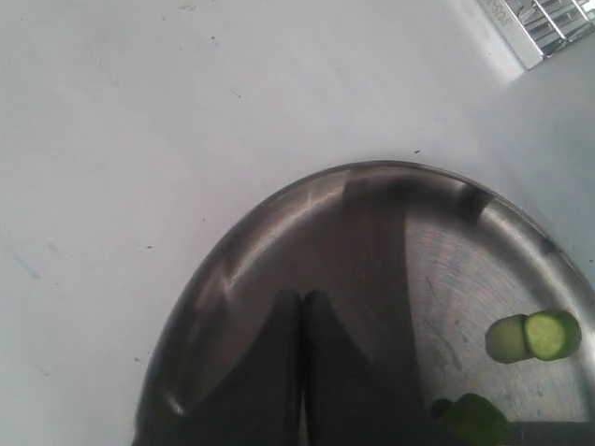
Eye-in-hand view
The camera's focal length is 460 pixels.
what is distance between the plate at (241, 251) and the holder at (545, 21)
[cm]
Around 29.2 centimetres

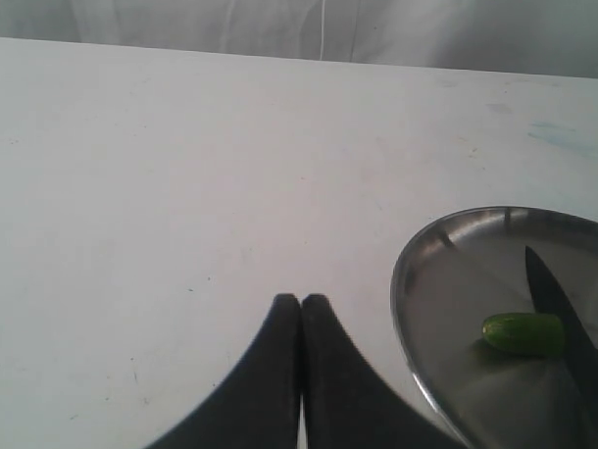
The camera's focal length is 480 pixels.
what is distance between the spot at (428, 143) and the vegetable at (523, 332)
[cm]
Around 28.0 centimetres

